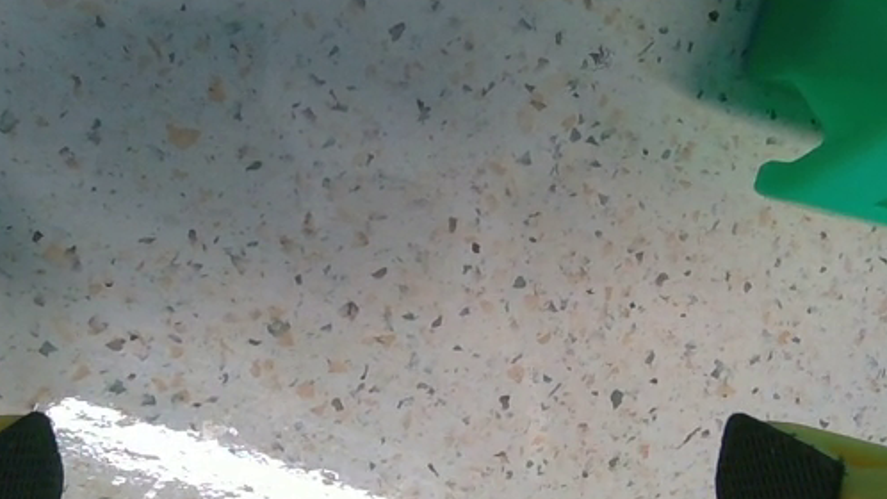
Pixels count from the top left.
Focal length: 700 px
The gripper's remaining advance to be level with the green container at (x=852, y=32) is 5.4 centimeters.
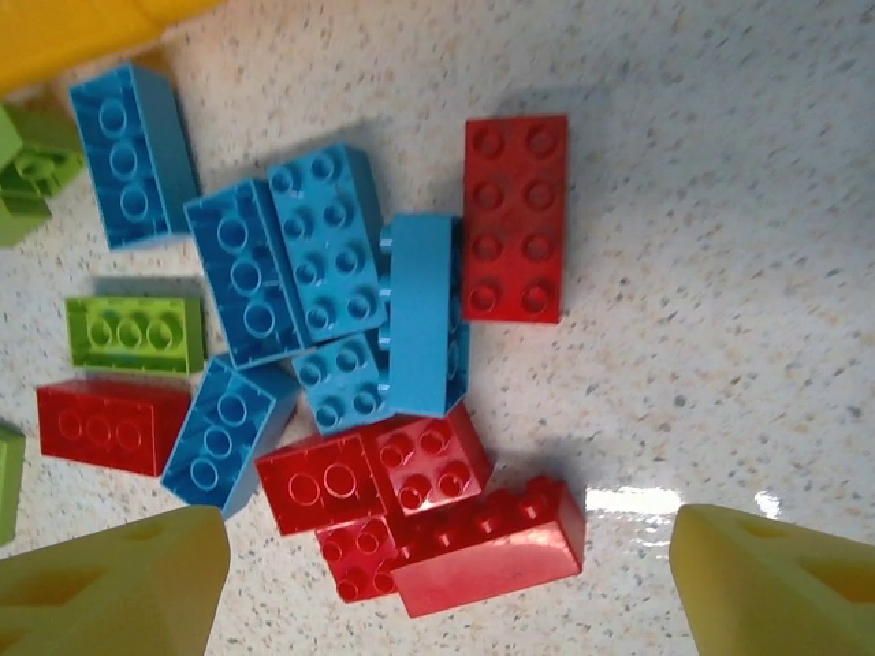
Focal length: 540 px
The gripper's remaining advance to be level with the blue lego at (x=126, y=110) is 14.5 centimeters.
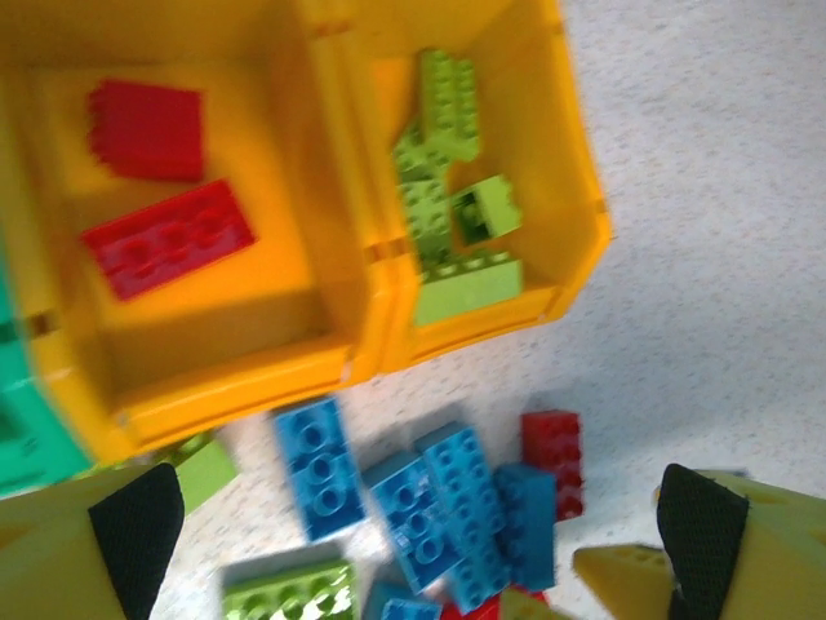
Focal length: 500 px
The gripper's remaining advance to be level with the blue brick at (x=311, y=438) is 11.9 centimeters.
